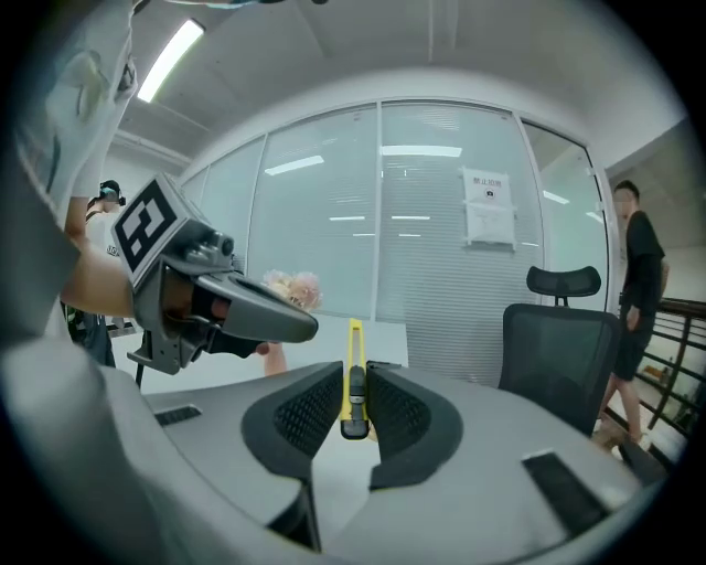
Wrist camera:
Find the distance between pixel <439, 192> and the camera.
Depth: 0.897 m.
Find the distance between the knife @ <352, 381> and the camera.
Depth: 0.100 m.
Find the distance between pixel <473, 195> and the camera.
Depth: 0.829 m.
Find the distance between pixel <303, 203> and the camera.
Depth: 1.144 m.
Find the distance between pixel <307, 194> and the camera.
Depth: 1.135 m.
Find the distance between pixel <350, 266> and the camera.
Depth: 1.058 m.
